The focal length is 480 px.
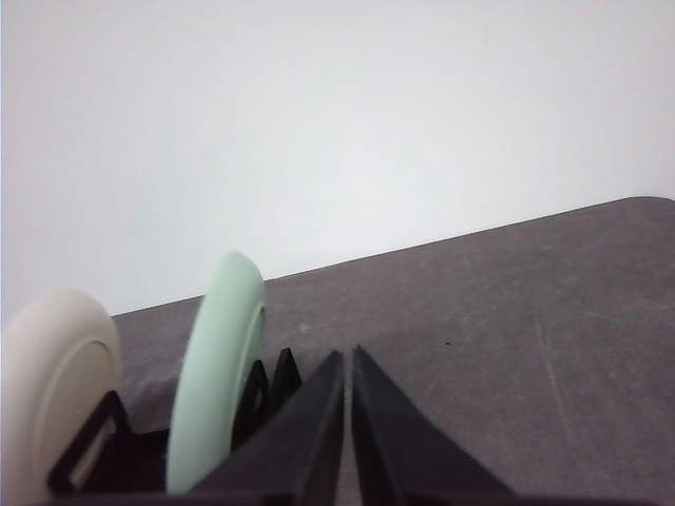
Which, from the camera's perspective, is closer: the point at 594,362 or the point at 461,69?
the point at 594,362

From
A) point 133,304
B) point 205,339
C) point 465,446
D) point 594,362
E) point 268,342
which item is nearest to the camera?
point 205,339

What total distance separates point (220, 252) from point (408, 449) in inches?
28.67

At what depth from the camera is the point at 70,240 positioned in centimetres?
76.6

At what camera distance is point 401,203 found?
0.74m

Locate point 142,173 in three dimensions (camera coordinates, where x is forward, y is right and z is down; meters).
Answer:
(0.721, -0.307, -0.118)

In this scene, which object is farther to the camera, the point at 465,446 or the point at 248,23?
the point at 248,23

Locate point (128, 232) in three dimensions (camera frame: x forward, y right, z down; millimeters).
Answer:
(758, -346, -30)

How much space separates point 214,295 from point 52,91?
55.2 cm

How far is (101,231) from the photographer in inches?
29.85

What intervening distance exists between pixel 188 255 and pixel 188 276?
0.126ft

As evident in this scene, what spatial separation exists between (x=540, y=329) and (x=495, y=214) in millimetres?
295

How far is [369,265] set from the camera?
752 millimetres

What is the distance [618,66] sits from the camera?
0.66 metres

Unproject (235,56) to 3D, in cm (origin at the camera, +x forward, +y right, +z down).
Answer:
(65.8, -15.2, -26.8)

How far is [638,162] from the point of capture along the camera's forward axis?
0.72 metres

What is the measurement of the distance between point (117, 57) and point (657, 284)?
72.9 centimetres

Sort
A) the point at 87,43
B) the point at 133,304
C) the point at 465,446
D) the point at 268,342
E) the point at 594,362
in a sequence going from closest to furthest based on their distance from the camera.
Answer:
the point at 465,446
the point at 594,362
the point at 268,342
the point at 87,43
the point at 133,304

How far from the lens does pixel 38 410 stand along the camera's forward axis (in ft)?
1.11

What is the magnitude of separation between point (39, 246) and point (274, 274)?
377 millimetres

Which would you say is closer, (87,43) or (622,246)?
(622,246)

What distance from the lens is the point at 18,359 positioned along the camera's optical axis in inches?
13.01

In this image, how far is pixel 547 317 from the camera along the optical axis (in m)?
0.51
